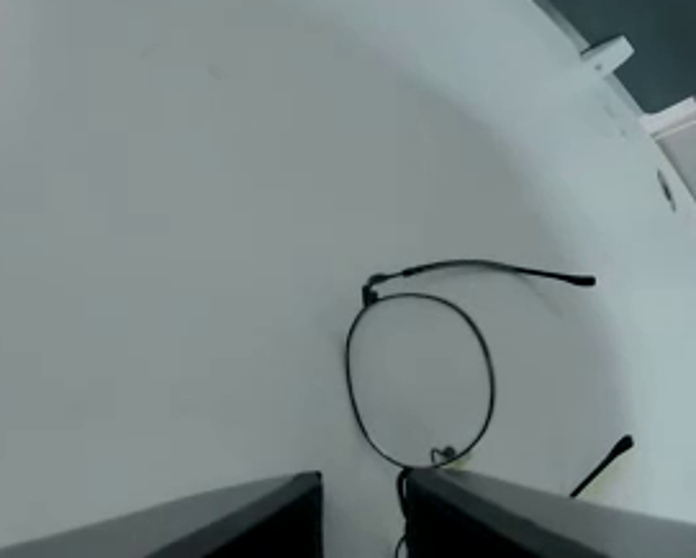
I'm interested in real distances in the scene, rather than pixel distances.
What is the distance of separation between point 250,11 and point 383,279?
0.125 meters

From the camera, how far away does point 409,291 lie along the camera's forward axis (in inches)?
5.79

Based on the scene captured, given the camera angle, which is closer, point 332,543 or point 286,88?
point 332,543

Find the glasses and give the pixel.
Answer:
(473,263)

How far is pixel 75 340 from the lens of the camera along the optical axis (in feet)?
0.281

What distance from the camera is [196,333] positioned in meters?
0.102

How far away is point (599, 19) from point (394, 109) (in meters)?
0.394

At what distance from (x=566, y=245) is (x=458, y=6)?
19.1 cm

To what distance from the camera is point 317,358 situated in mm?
119

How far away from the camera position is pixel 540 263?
0.676 ft

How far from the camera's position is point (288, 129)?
0.138 metres

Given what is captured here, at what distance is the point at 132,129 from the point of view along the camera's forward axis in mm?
107

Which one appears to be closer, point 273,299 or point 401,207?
point 273,299

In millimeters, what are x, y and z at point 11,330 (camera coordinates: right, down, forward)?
(-82, 12, 78)

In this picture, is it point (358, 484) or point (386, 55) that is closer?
point (358, 484)

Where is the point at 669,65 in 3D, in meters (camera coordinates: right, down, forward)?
(0.413, -0.284, 0.379)

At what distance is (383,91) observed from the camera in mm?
173

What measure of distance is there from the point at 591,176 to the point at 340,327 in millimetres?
292
